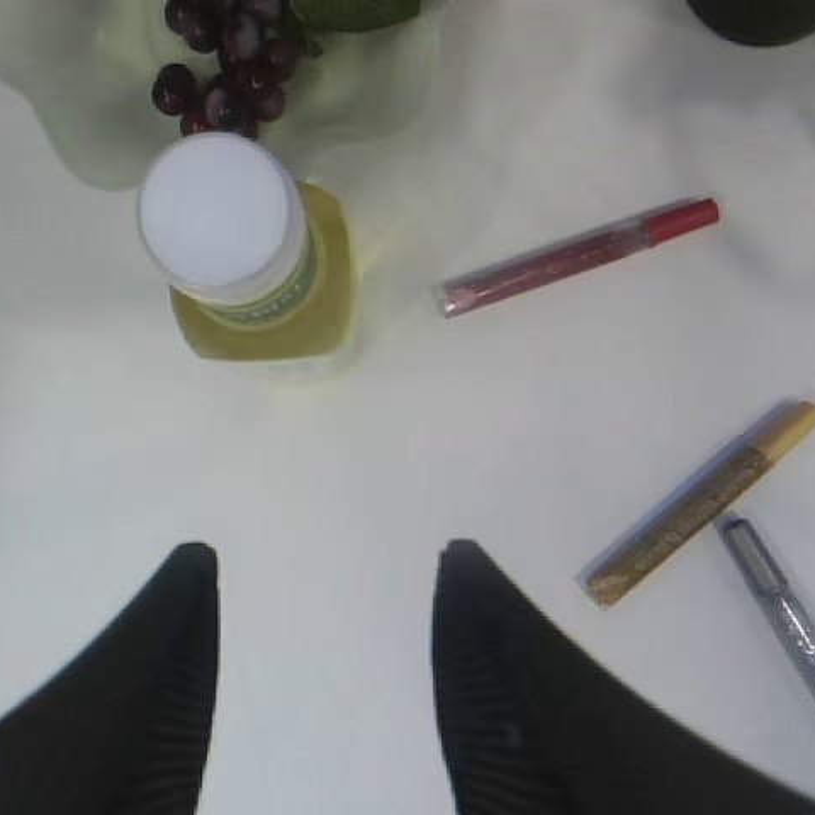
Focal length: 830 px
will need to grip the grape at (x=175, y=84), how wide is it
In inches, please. 0.7 in.
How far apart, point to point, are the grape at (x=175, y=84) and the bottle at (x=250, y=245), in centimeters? 21.6 cm.
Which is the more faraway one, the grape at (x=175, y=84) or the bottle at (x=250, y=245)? The grape.
